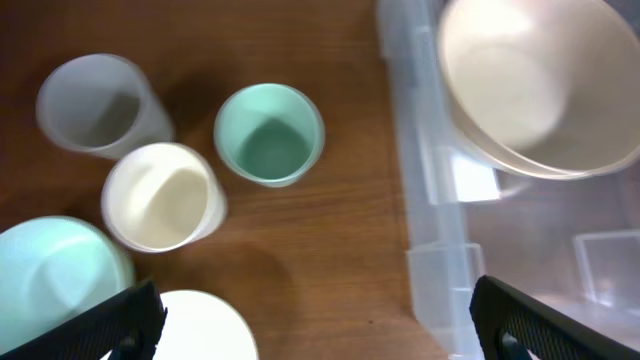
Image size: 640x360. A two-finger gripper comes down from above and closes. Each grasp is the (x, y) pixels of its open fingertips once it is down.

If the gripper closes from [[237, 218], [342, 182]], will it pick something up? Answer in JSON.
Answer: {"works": false, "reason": "slips"}

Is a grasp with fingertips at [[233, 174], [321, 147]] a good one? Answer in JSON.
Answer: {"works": true}

